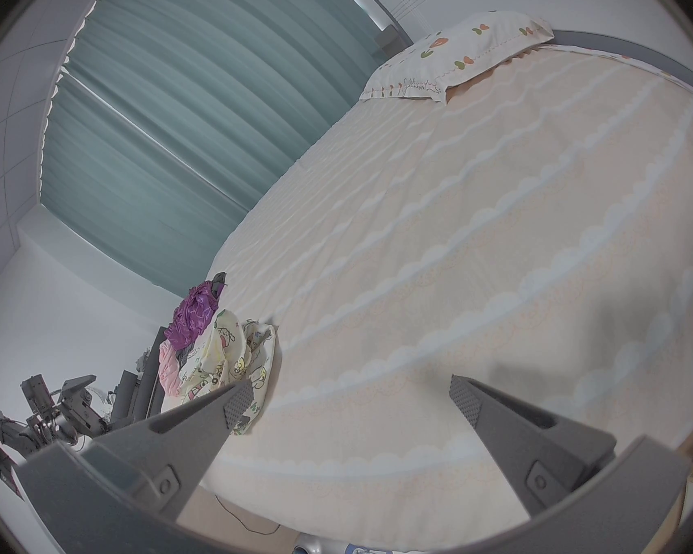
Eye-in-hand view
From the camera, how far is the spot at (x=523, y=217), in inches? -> The camera is 5.6 inches from the spot at (x=523, y=217).
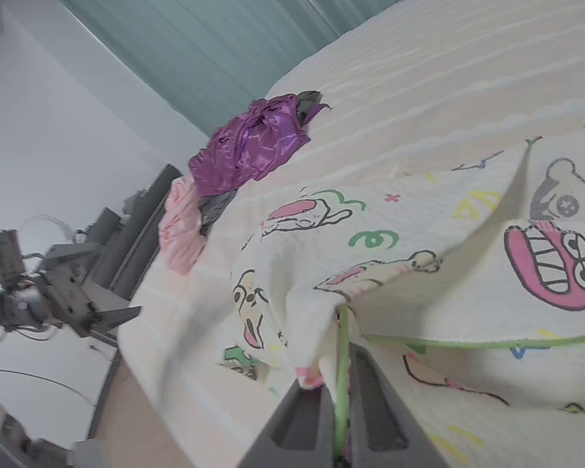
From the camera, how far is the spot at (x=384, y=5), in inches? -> The camera is 40.0 inches from the spot at (x=384, y=5).
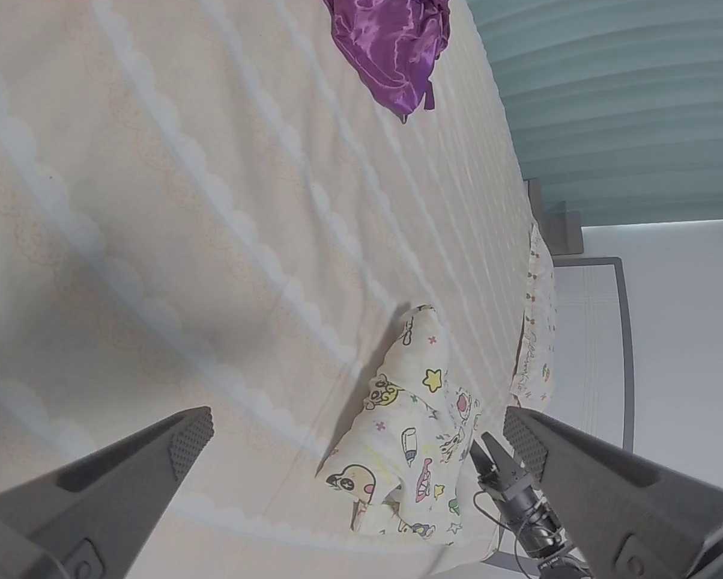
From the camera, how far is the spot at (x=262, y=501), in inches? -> The camera is 7.8 inches from the spot at (x=262, y=501).
